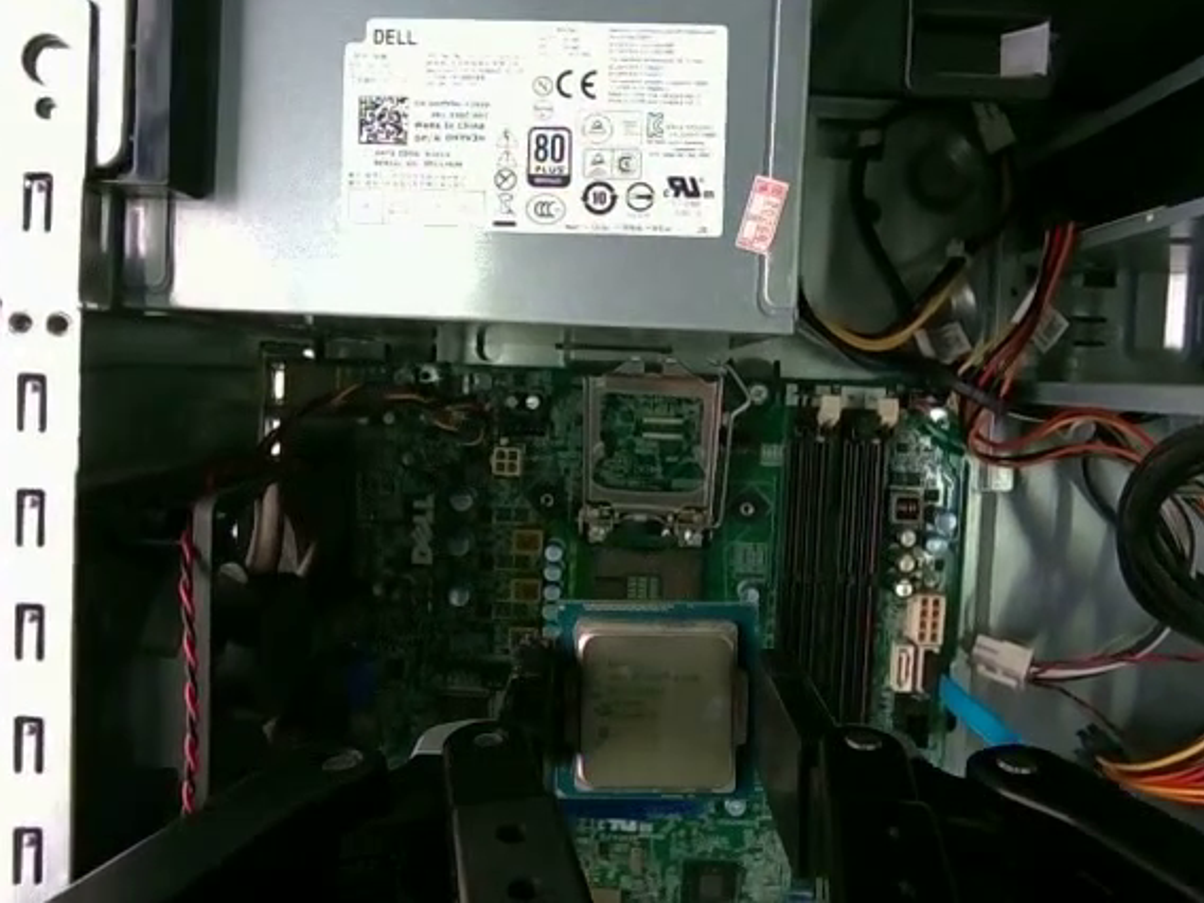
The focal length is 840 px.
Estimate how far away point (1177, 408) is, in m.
0.210
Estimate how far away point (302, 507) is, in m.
0.247
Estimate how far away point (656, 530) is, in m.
0.314
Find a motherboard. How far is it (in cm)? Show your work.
Position in the image: (666, 522)
Edges: (365, 632), (952, 632)
Apparent size = 952 - 365 = 587 px
Real size: about 22.1 cm
Distance = focal length * real size / apparent size = 840 * 22.1 / 587 = 31.6 cm
